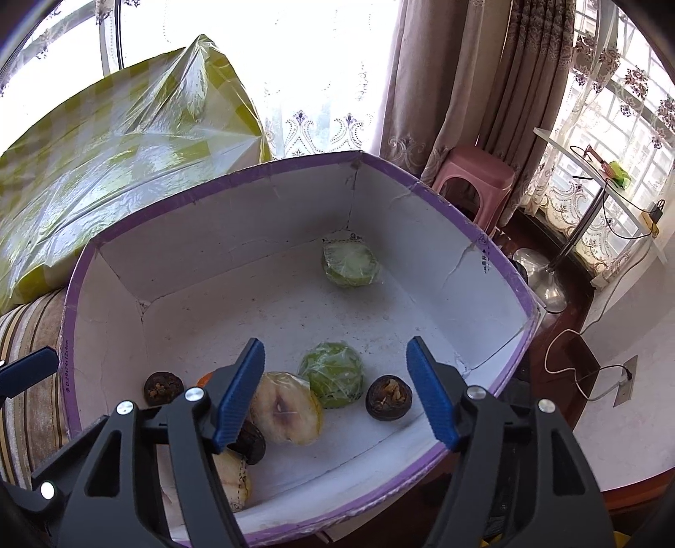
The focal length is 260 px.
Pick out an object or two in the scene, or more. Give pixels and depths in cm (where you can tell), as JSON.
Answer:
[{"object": "glass side table", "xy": [591, 169]}, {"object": "pink stool", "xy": [473, 177], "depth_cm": 83.5}, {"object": "floor cable", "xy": [546, 357]}]

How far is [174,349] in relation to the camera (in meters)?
0.221

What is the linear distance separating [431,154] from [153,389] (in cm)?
107.4

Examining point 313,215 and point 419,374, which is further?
point 313,215

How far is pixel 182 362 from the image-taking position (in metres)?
0.214

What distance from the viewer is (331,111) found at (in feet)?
2.902

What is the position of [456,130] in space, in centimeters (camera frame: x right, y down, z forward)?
(45.0, -55.7, 79.0)

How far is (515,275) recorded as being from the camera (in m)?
0.162

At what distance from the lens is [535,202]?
1152mm

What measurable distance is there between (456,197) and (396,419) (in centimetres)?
121.8

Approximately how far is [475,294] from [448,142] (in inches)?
34.77

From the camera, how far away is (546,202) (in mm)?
1149

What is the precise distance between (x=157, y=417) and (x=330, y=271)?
0.201m

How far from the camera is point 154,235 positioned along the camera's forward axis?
199mm

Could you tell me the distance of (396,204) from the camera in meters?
0.256

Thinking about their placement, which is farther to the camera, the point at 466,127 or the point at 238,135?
the point at 466,127

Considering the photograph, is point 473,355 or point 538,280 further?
point 538,280

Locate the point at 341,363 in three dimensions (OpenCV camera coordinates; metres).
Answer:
(0.004, 0.068, 0.199)
